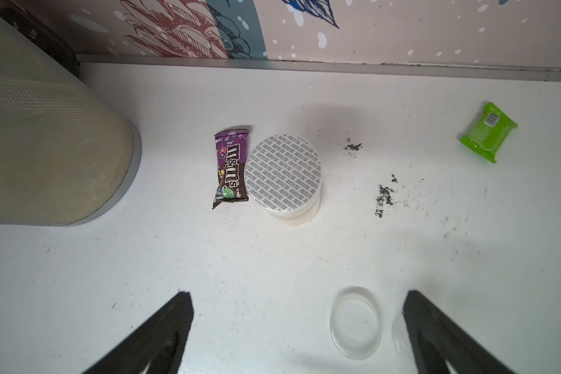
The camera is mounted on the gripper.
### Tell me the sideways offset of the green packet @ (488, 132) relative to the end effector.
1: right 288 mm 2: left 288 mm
1

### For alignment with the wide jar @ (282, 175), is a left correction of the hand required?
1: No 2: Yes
2

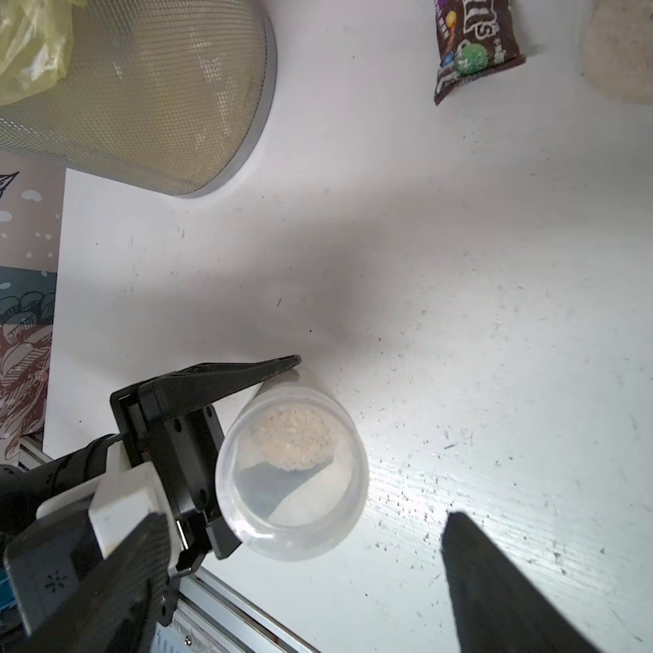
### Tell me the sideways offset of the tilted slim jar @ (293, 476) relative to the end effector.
left 6 mm

